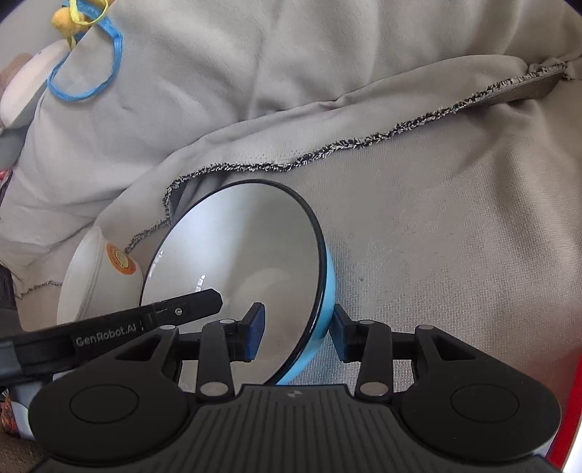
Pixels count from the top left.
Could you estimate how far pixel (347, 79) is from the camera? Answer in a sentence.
From where the picture was taken, pixel (347, 79) is about 0.267m away.
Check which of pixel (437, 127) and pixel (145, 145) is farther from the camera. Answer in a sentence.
Comparing how far pixel (437, 127) and pixel (145, 145) are from the camera, the farther is pixel (145, 145).
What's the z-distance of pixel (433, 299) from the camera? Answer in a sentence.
From where the picture was taken, pixel (433, 299) is about 0.151m away.
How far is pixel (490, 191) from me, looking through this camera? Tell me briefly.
The distance between the lens and pixel (490, 191) is 0.158m.
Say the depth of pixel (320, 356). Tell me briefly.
Measured from the camera, pixel (320, 356) is 0.165m away.
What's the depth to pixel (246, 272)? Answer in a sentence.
From the look of it, pixel (246, 272) is 0.167m from the camera.
